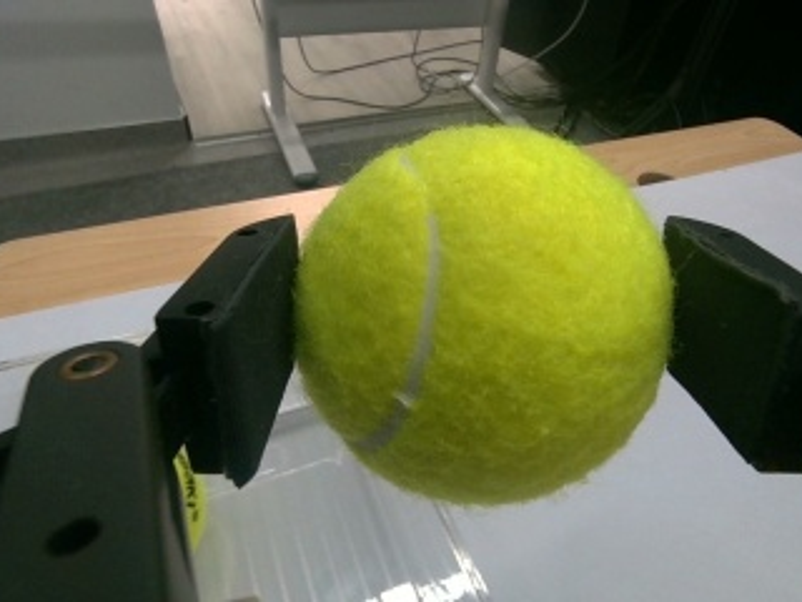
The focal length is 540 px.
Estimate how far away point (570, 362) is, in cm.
8.1
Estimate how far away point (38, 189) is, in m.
1.387
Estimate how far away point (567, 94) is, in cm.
210.1
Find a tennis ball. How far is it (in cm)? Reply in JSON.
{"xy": [484, 282], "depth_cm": 8.0}
